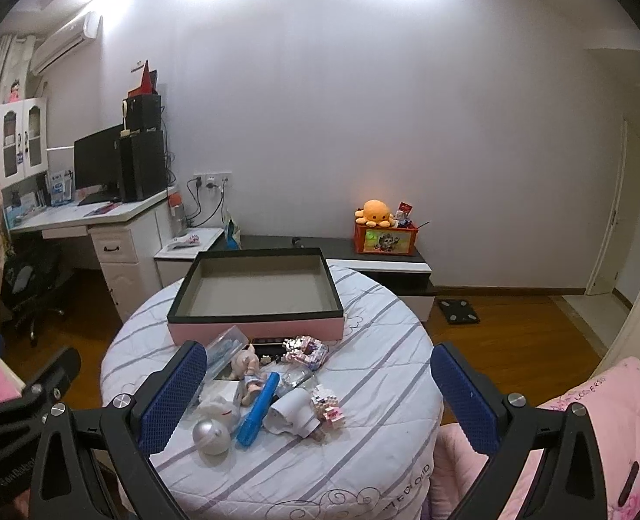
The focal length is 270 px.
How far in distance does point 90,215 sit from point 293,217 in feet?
3.866

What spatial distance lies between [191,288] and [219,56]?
1.404 m

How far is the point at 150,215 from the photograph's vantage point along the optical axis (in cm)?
119.0

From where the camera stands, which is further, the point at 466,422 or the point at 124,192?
the point at 124,192

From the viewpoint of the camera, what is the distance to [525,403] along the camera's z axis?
5.6cm

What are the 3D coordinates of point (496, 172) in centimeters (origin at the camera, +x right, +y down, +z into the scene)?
(115.9, -58.5, 141.3)

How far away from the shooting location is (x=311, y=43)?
3.642 ft

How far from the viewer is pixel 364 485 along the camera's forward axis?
208mm

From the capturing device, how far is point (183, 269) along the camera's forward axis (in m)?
1.279

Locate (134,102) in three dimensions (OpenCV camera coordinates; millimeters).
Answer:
(-957, -831, 960)

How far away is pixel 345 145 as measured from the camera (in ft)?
4.536

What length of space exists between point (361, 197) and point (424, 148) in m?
0.483

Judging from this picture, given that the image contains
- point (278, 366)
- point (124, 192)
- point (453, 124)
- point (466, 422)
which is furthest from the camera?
point (453, 124)

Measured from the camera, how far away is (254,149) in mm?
1385

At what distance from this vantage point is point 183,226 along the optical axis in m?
1.477

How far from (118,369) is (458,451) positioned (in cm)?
50.0

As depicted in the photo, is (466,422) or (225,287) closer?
(466,422)

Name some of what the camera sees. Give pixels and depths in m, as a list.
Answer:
- blue tube [257, 409]: 0.272 m
- silver ball [212, 438]: 0.219 m
- doll [249, 364]: 0.323 m
- low cabinet [366, 262]: 1.344 m
- striped cloth [366, 405]: 0.307 m
